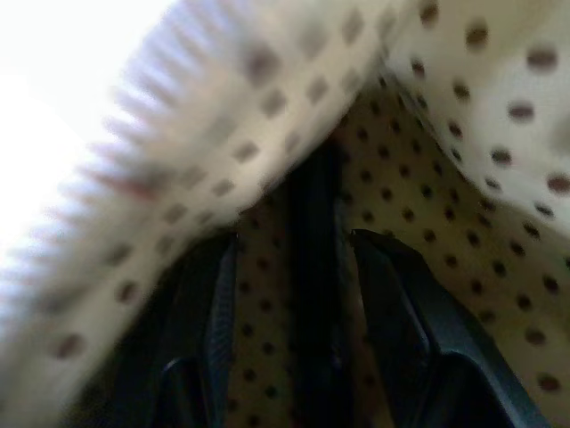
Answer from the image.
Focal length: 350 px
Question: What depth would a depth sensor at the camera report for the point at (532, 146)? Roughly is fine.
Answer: 7cm

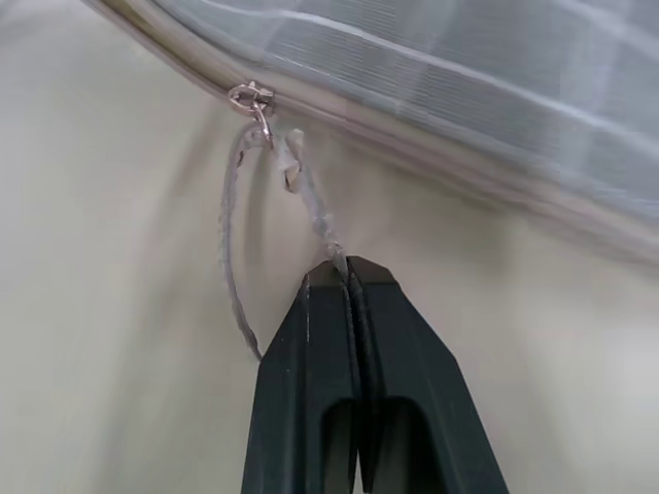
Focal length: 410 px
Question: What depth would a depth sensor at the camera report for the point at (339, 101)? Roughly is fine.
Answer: 9cm

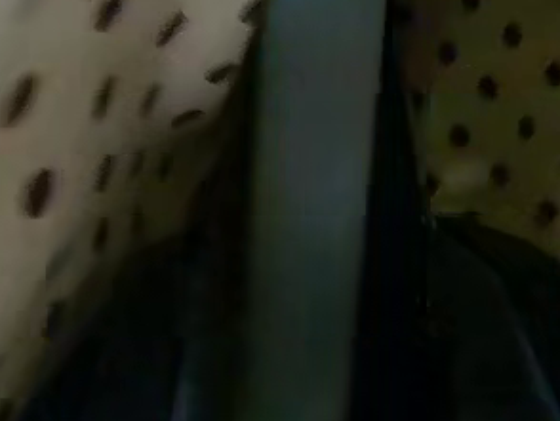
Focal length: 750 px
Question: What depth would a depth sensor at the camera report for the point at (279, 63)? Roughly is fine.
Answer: 10cm

